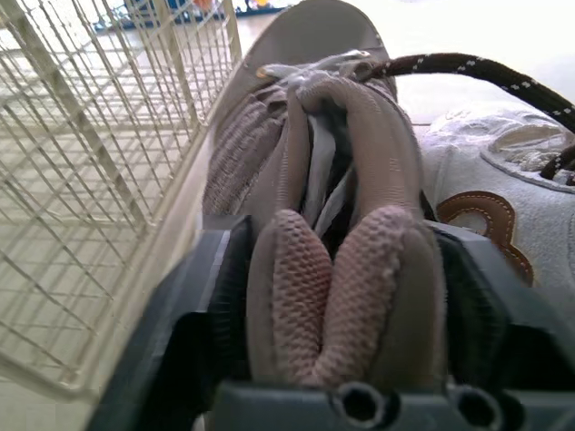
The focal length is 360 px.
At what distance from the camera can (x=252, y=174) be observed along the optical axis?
10.6 cm

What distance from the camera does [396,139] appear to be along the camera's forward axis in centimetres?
7.9

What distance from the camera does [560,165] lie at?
12.9cm

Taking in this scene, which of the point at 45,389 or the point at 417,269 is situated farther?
the point at 45,389

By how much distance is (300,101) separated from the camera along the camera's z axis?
0.093 meters

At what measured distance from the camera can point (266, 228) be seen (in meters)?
0.068

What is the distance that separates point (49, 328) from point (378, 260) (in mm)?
144

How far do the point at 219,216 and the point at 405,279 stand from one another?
1.92 inches

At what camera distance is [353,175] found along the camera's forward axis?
0.084 m

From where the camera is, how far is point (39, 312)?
14.9 centimetres

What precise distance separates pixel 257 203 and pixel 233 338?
3.9 cm

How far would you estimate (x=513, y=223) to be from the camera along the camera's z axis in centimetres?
12.3

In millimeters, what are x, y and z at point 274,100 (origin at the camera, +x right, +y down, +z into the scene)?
(-4, -37, 113)

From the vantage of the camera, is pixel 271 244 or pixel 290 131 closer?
pixel 271 244

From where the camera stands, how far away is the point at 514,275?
6.6 centimetres

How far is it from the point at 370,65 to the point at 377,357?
3.07 inches

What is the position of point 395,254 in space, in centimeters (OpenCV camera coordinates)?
(1.8, 0.7, 6.1)

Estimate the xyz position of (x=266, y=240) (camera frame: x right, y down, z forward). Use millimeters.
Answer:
(-4, 5, 66)

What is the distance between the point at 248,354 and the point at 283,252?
0.019 m

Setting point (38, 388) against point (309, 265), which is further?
point (38, 388)

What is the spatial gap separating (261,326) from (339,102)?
5.5cm
